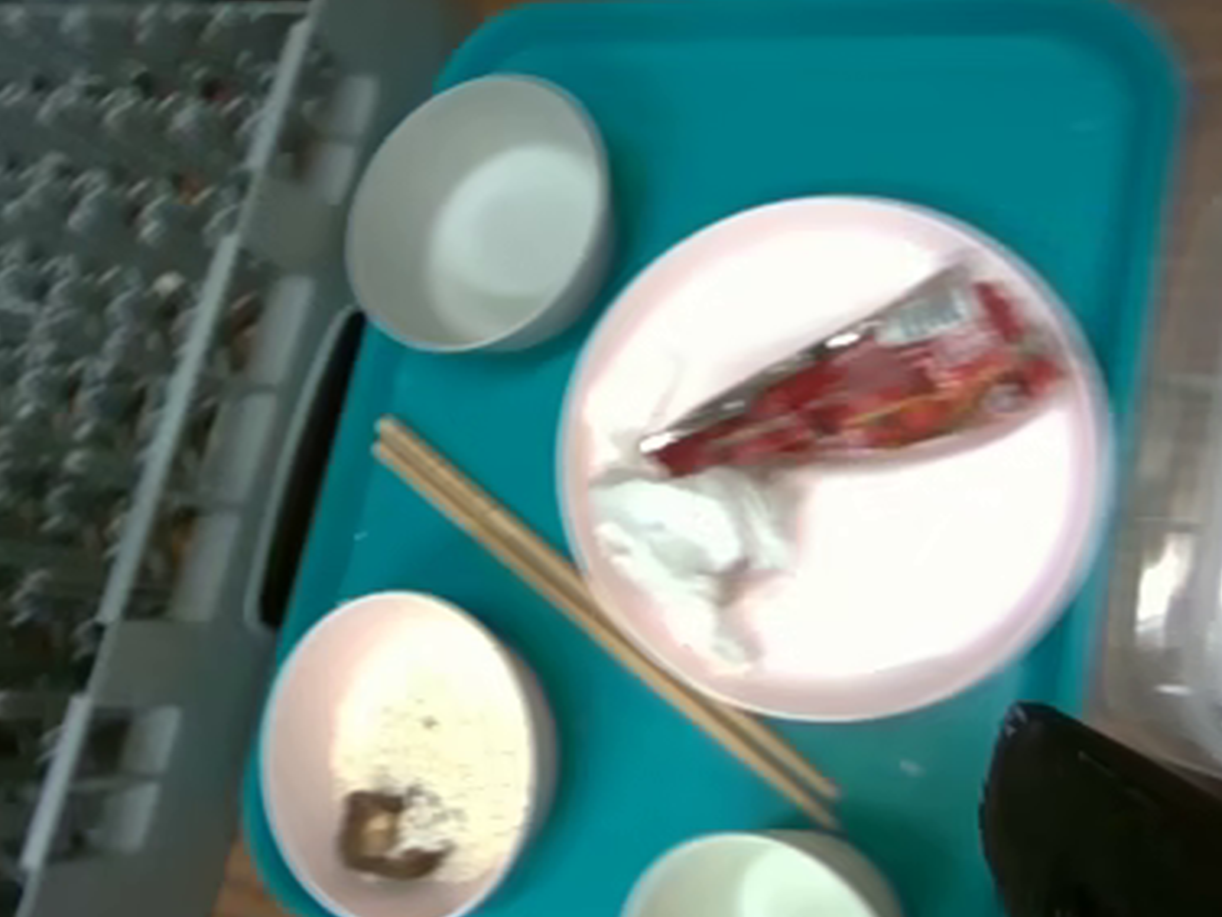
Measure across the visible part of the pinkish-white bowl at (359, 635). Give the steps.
Physical size ≈ 11.6 cm
Opposite edges: (292, 655), (508, 871)
Size in the image = √((508 − 292)² + (871 − 655)²) = 305 px
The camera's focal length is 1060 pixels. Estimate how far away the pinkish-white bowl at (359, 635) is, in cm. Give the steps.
Depth = focal length × physical size ÷ size in the image = 1060 × 11.6 ÷ 305 = 40.3 cm
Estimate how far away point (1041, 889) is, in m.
0.086
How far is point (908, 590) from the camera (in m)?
0.357
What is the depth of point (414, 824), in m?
0.408
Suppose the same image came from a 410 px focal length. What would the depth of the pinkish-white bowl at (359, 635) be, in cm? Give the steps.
Depth = focal length × physical size ÷ size in the image = 410 × 11.6 ÷ 305 = 15.6 cm
